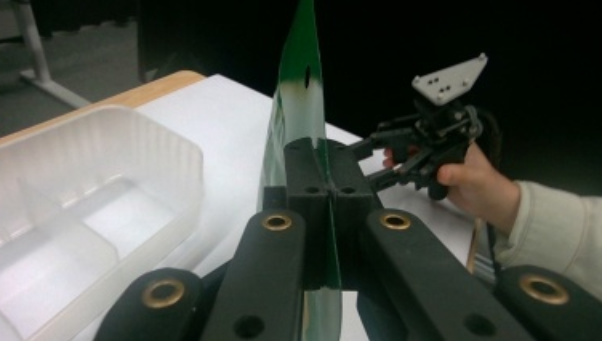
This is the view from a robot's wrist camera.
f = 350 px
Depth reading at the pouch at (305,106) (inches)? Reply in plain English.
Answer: Maybe 4.9 inches.
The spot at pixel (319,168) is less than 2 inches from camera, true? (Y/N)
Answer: N
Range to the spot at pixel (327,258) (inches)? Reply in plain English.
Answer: About 3.4 inches.
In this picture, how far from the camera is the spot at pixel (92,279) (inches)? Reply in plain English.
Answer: Approximately 11.9 inches.
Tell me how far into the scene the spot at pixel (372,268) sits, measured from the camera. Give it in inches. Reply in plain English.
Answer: Looks like 2.9 inches.
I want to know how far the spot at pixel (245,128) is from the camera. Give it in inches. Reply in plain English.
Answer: Roughly 21.7 inches from the viewpoint.
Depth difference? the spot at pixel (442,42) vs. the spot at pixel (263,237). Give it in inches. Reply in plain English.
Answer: by 38.3 inches
